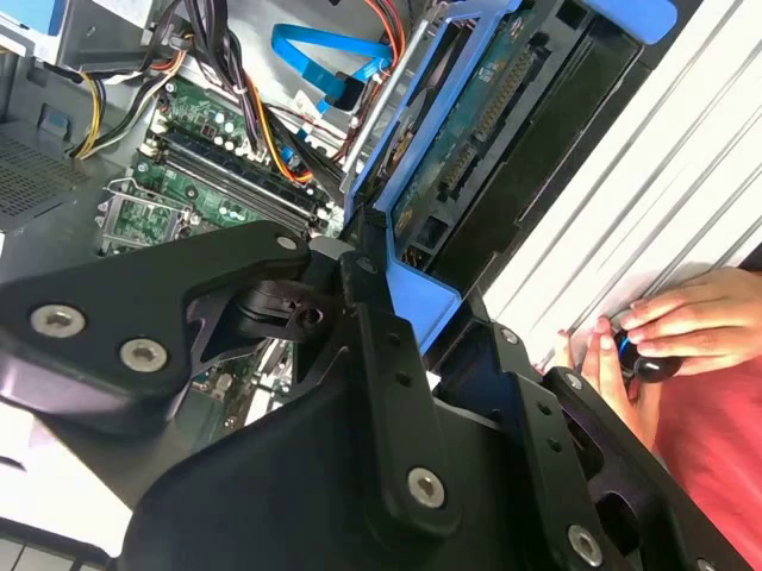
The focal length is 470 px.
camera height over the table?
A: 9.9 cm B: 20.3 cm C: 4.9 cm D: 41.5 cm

D: 41.5 cm

